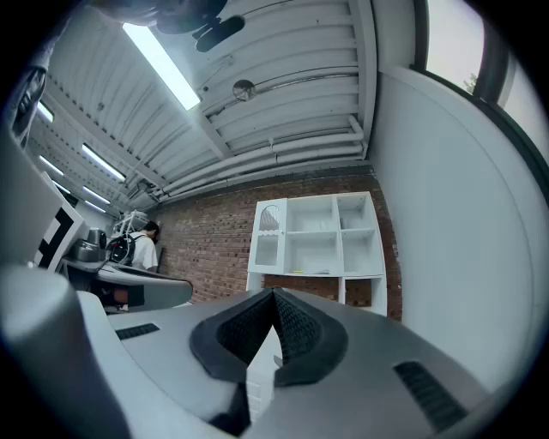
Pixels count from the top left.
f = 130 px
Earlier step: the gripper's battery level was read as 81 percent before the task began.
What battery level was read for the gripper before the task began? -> The battery level was read as 81 percent.
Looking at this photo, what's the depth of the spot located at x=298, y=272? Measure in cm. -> 90.3 centimetres
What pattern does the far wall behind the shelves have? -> It has a pattern of rows of reddish-brown bricks.
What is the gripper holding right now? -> Nothing that can be seen.
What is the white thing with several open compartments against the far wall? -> A shelving unit or cabinet.
